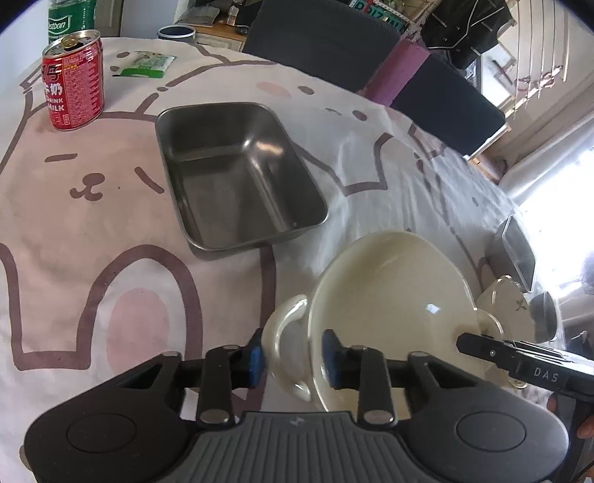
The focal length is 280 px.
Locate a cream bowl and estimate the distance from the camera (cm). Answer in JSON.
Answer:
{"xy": [390, 297], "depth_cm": 20.2}

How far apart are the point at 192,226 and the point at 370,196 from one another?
0.636 ft

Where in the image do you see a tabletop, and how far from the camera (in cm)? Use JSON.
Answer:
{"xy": [92, 230], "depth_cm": 16.7}

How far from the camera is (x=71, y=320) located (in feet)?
0.461

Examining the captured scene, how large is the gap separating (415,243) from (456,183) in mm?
317

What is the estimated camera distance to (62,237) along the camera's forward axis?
0.154 m

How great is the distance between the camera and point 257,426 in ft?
0.186

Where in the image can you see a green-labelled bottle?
[68, 18]

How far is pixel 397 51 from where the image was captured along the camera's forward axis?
4.157 ft

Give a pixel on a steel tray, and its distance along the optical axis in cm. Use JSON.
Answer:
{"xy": [237, 174], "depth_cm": 23.7}

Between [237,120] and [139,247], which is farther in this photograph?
[237,120]

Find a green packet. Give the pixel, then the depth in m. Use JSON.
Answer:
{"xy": [147, 64], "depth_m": 0.243}

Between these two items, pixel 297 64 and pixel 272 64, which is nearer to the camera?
pixel 272 64

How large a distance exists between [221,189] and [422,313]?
19.6 cm

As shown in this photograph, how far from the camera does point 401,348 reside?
0.199m

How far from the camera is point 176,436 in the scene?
50 mm

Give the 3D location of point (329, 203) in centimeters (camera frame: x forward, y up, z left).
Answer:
(26.6, 6.7, -3.3)

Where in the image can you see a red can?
[72, 81]

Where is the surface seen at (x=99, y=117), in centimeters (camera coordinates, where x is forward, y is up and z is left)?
(19.9, 16.0, 20.3)

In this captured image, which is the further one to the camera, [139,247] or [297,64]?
[297,64]

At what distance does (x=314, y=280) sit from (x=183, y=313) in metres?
0.106

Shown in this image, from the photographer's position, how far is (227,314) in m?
0.189

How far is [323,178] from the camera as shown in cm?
27.7
